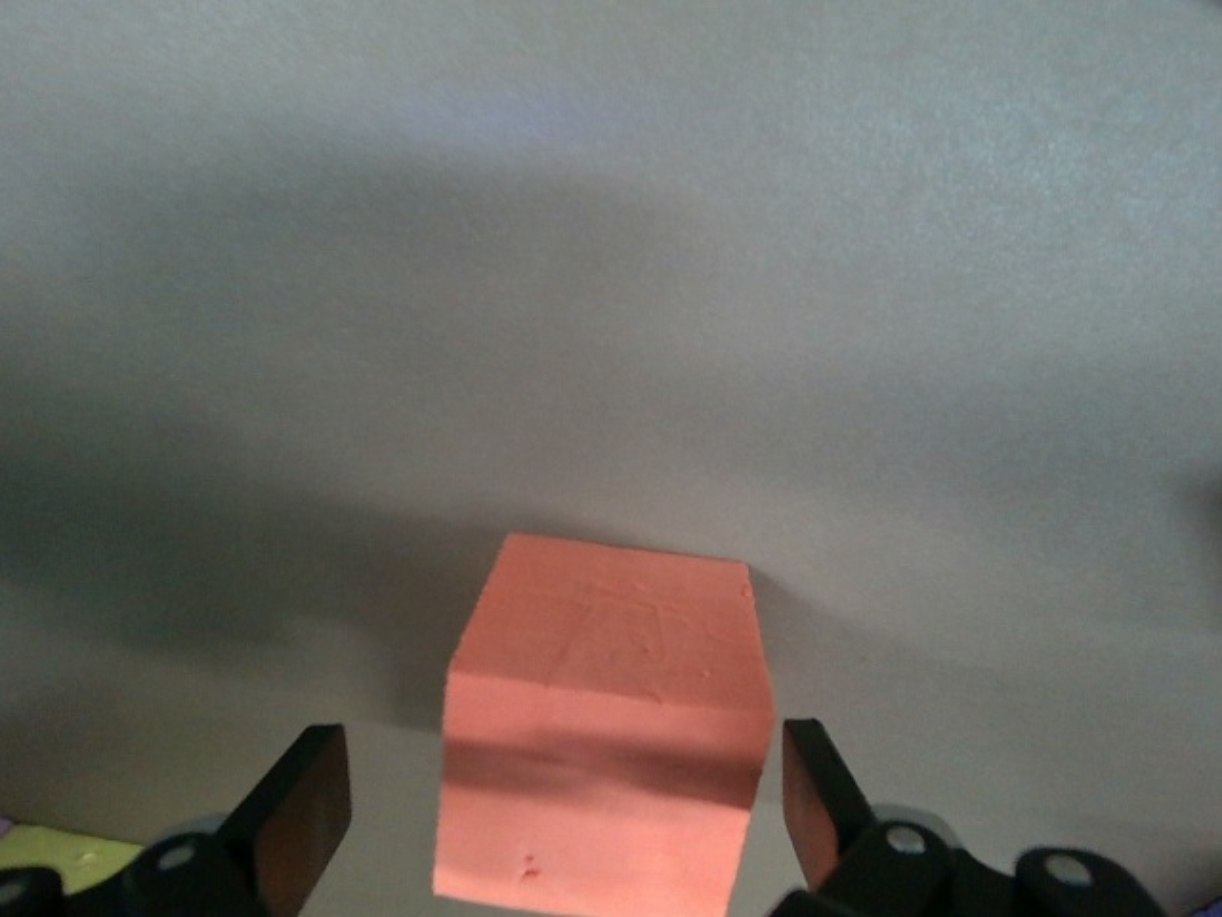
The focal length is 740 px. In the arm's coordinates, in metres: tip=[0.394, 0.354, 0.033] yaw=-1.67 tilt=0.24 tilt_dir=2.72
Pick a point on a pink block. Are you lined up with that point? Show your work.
Pink block: pixel (608, 692)
Going straight down, the gripper lands at: (567, 730)
Error right in the picture ≈ 0.011 m
Error up in the picture ≈ 0.024 m
Picture right, in the arm's axes = (cos(yaw), sin(yaw)) = (cos(-1.67), sin(-1.67)) = (-0.099, -0.995)
Picture up, in the arm's axes = (-sin(yaw), cos(yaw)) = (0.995, -0.099)
Move = error right * picture right + error up * picture up = 0.011 * (-0.099, -0.995) + 0.024 * (0.995, -0.099) = (0.023, -0.013) m
New position = tip + move = (0.394, 0.354) + (0.023, -0.013) = (0.417, 0.341) m
Distance to move = sqrt(0.023^2 + (-0.013)^2) = 0.026 m
Lined up (within 0.02 m)? 0.026 >= 0.02, so no
